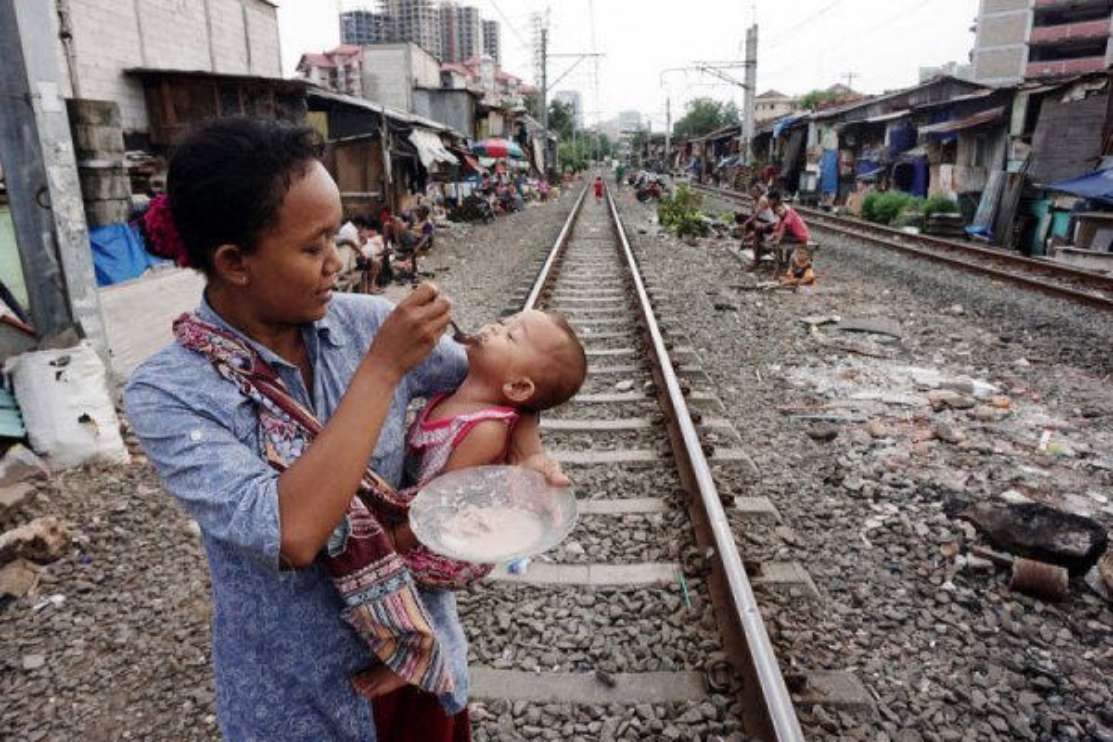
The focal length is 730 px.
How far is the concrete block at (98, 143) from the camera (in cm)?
538.7
